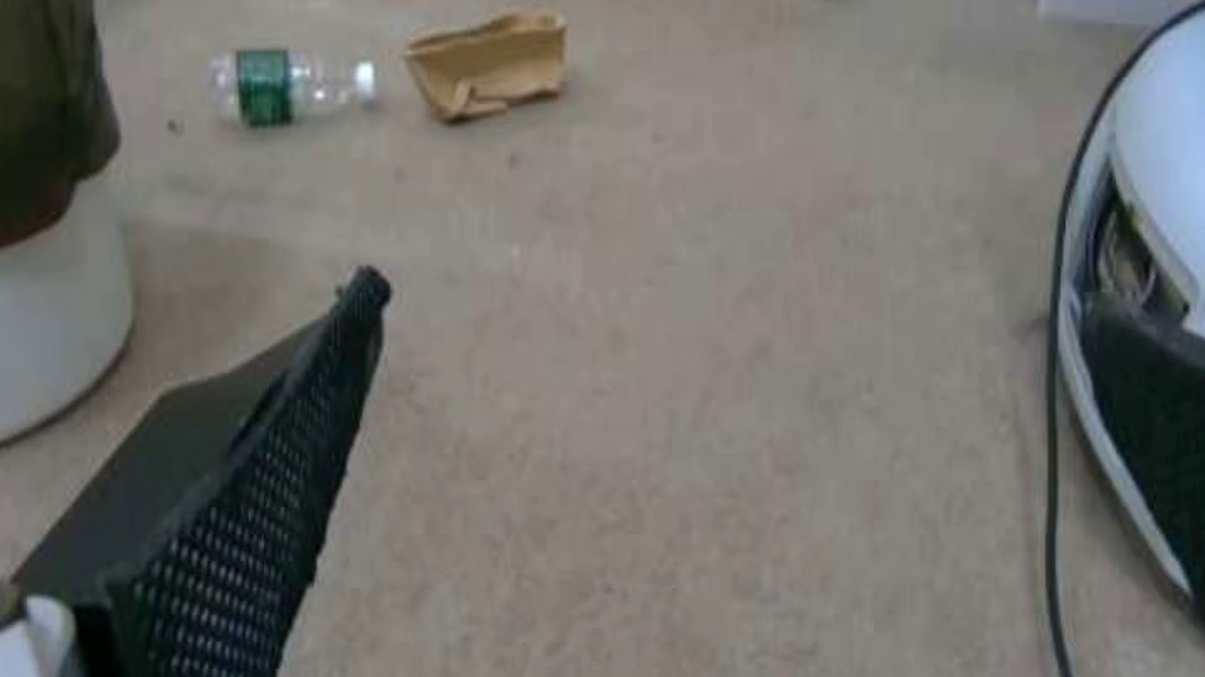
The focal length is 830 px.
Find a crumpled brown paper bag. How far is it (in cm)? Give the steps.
Pixel: (489, 66)
Edge pixels: (418, 86), (565, 46)
Size in the image = sqrt((565 - 418)**2 + (86 - 46)**2) = 152 px
True size ~ 18.5 cm
Distance = focal length * true size / size in the image = 830 * 18.5 / 152 = 101.0 cm
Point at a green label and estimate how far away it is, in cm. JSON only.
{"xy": [284, 86], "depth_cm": 91.1}
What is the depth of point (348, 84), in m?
0.954
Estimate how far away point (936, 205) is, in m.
0.936
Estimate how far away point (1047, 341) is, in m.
0.742
